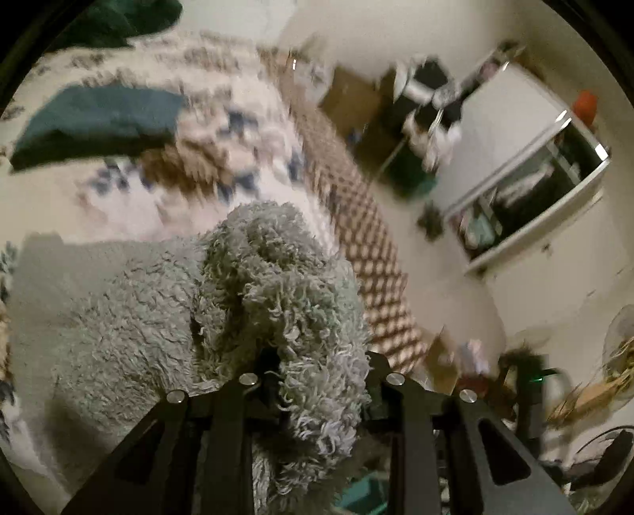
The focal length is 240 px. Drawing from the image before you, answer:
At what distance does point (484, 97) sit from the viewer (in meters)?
1.480

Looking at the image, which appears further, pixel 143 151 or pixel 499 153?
pixel 499 153

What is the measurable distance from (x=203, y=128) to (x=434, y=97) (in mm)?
1744

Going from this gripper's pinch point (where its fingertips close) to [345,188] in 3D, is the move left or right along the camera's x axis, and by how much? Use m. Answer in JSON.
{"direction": "right", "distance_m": 0.065}

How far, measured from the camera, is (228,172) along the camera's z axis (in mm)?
349

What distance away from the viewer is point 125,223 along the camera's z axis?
223 millimetres

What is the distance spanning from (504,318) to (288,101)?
322.0 centimetres

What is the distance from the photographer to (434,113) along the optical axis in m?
1.368

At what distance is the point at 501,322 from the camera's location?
7.813 ft

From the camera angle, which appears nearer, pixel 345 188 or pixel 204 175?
pixel 204 175

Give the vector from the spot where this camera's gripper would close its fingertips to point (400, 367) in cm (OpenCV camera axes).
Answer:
(15.5, 15.6, 28.1)

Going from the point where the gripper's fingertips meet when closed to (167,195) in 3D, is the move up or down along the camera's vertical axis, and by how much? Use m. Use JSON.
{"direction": "up", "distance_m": 0.131}

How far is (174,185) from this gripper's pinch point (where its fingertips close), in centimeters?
29.3

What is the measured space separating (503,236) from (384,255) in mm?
2104

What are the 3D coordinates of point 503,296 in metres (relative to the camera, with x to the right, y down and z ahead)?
(2.301, 0.381, 2.346)

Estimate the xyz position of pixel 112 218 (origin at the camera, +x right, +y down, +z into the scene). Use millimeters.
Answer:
(-251, -59, 213)

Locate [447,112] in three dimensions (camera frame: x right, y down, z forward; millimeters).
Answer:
(1004, -1190, 1401)

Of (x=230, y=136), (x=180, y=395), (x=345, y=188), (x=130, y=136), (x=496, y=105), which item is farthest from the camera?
(x=496, y=105)

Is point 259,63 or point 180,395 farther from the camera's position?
point 259,63

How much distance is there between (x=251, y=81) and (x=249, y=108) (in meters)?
0.230

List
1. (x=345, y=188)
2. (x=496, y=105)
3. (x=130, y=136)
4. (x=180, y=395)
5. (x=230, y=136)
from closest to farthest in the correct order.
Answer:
1. (x=180, y=395)
2. (x=130, y=136)
3. (x=230, y=136)
4. (x=345, y=188)
5. (x=496, y=105)

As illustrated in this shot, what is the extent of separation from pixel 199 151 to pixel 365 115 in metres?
1.813

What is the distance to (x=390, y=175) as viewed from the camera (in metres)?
2.109

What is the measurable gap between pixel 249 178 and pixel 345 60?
2005 millimetres

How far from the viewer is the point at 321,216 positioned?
440 millimetres

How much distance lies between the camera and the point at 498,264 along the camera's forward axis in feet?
7.669

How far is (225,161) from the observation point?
354 millimetres
